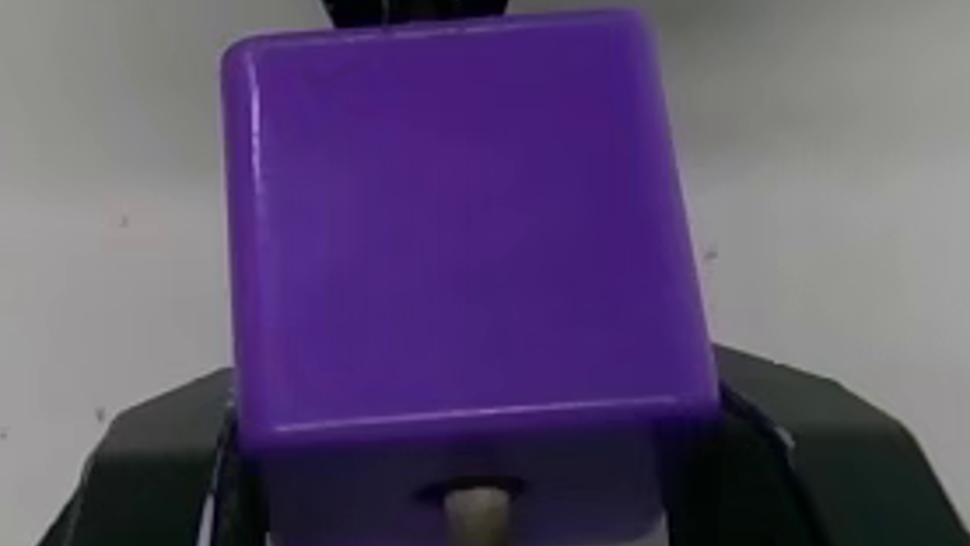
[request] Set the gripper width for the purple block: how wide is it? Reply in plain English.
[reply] Close to 2.7 centimetres.
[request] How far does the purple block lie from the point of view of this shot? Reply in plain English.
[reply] Maybe 8.3 centimetres.
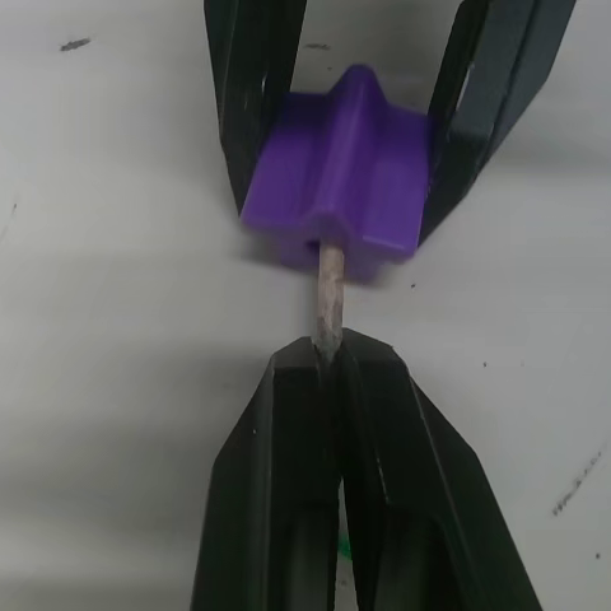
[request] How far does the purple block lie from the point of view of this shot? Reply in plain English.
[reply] Maybe 8.4 centimetres.
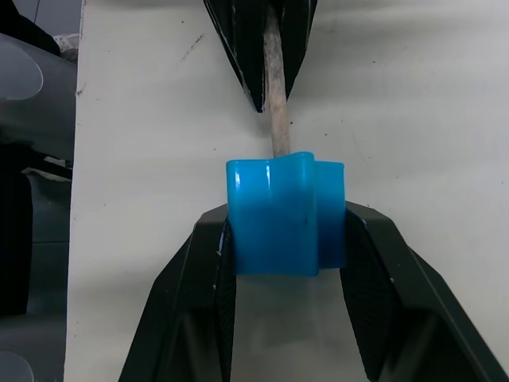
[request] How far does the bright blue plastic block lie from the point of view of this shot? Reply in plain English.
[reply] Maybe 7.6 centimetres.
